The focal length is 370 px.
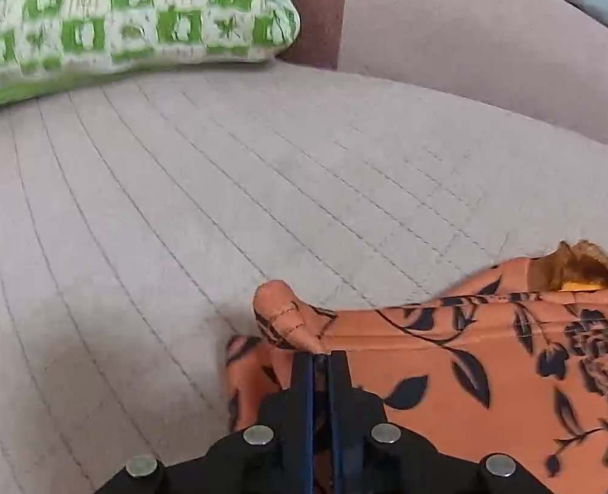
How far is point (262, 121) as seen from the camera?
36.1cm

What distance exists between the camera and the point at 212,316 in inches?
8.28

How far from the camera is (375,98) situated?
446 mm

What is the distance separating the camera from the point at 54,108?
0.350 m

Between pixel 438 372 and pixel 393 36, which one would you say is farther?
pixel 393 36

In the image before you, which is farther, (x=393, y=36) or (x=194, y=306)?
(x=393, y=36)

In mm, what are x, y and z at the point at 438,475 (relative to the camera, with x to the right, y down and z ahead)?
(27, 46, 62)

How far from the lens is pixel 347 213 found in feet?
0.934

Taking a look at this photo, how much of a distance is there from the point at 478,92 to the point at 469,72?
0.127 feet

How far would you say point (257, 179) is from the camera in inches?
11.72

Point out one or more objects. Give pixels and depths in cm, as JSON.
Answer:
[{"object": "pink backrest", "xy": [468, 31], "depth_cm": 49.6}, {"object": "pale quilted sofa seat", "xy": [135, 244], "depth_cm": 23.6}]

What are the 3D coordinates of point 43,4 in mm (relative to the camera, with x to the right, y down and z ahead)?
(-298, -281, 279)

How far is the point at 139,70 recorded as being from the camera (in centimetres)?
40.4

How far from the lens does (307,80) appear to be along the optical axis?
45.5 cm

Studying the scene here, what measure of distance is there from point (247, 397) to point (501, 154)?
407mm

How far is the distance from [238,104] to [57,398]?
0.333 meters

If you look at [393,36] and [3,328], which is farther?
[393,36]

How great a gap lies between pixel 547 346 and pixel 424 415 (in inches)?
4.06
